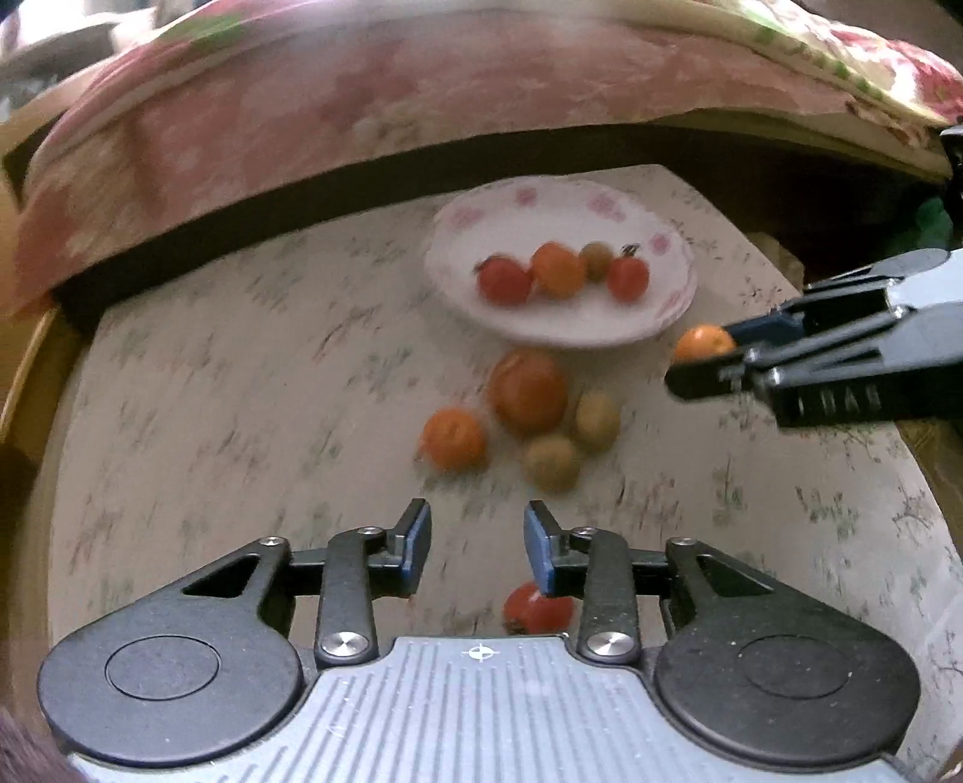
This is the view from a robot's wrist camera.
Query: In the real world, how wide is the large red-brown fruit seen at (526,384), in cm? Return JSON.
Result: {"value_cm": 3.9}
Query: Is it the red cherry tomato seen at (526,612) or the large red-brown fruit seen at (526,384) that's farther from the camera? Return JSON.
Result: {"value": "large red-brown fruit"}
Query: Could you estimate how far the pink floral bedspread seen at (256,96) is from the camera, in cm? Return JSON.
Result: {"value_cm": 25.4}
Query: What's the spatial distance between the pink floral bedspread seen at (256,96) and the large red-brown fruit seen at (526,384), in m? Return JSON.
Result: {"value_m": 0.303}
